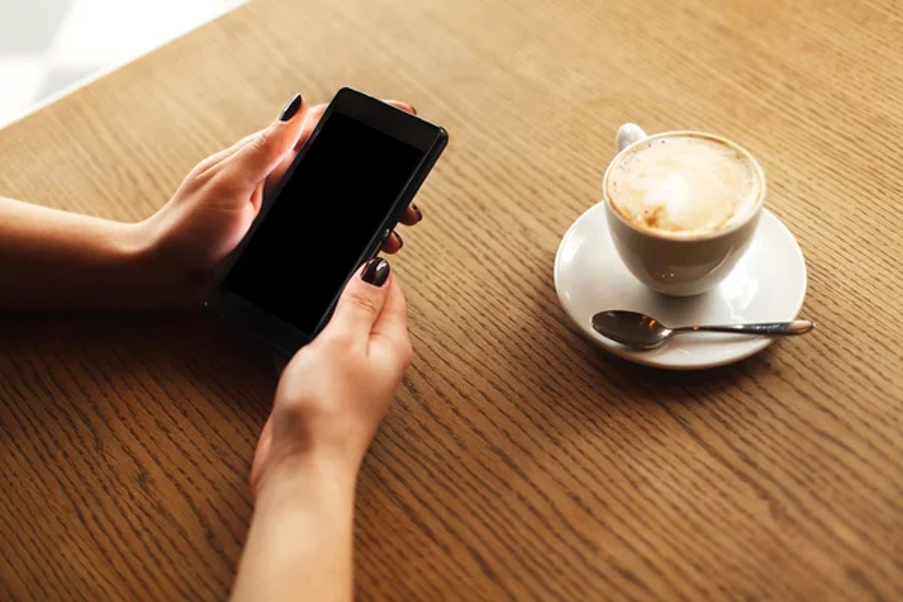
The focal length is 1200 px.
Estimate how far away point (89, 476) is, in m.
0.674
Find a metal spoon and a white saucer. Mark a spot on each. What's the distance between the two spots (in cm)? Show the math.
Metal spoon: at (661, 333), depth ≈ 66.7 cm
White saucer: at (727, 303), depth ≈ 68.7 cm
Difference across the image ≈ 4.5 cm
Depth difference = 68.7 − 66.7 = 2.0 cm
Distance = √(difference across the image² + depth difference²) = √(4.5² + 2.0²) = 4.9 cm
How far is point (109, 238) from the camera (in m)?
0.760
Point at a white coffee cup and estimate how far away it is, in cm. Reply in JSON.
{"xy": [682, 250], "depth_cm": 64.0}
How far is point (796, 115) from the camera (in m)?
0.782
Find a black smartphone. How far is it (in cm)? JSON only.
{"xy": [325, 220], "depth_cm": 70.2}
